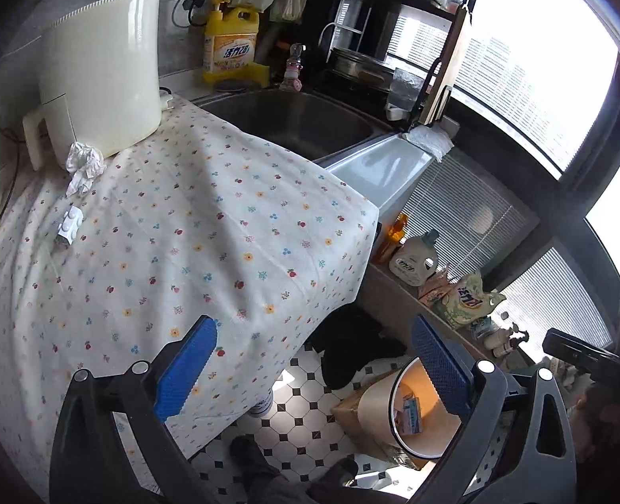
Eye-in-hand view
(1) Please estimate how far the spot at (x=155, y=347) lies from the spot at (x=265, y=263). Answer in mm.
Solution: 116
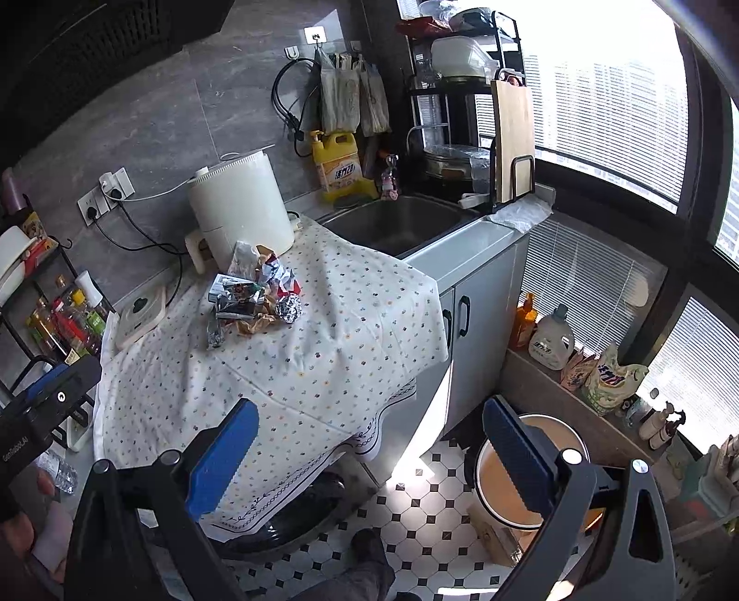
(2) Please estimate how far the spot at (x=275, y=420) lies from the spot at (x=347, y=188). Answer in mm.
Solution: 725
